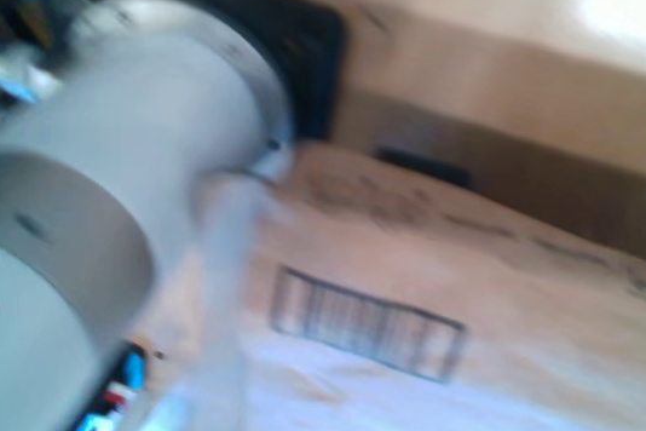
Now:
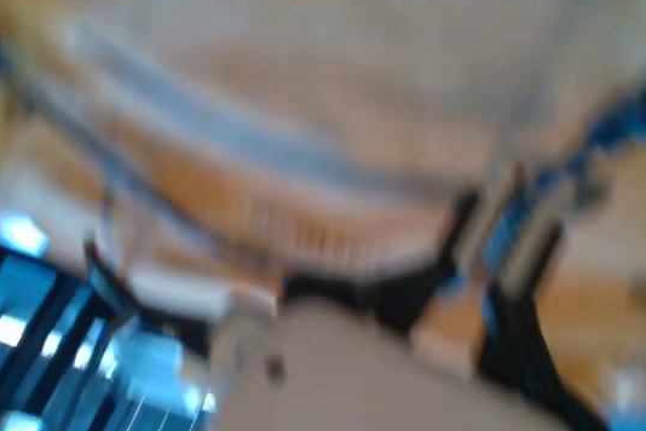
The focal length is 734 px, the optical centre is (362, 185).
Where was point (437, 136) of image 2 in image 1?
out of view
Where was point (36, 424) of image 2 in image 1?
out of view
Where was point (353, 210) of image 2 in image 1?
out of view
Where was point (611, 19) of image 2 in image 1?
out of view
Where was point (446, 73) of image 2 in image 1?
out of view
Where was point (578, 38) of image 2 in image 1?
out of view
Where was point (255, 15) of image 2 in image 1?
out of view
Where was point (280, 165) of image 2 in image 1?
out of view
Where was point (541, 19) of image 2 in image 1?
out of view
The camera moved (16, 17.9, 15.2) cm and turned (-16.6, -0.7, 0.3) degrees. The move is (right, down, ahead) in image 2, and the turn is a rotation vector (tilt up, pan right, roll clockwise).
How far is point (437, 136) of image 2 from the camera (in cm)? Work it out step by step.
Match in image 1: out of view, so can't triangulate
Depth by eye ≈ 37.2 cm
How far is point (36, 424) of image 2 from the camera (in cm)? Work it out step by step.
Match in image 1: out of view, so can't triangulate
Depth by eye ≈ 176.3 cm
